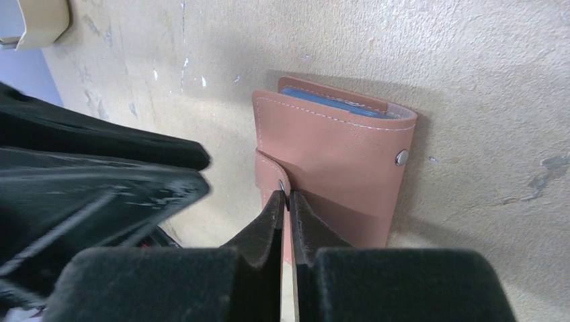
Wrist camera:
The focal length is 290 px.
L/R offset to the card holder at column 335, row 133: 20 millimeters right
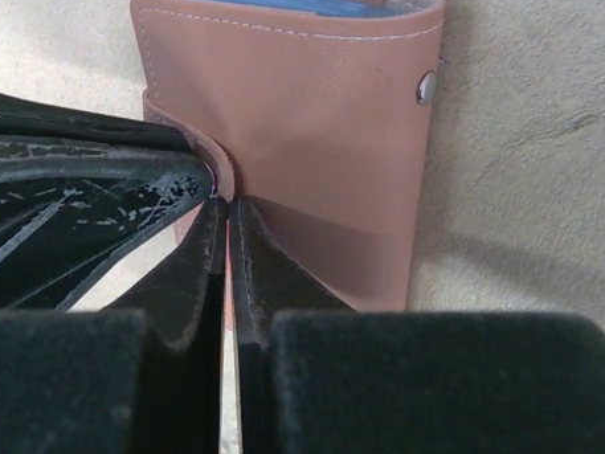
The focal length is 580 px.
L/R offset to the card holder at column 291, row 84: 14 millimeters right
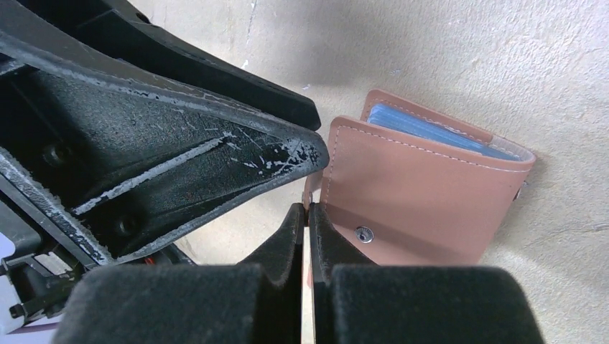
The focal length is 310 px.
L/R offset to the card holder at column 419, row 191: 47 millimeters right
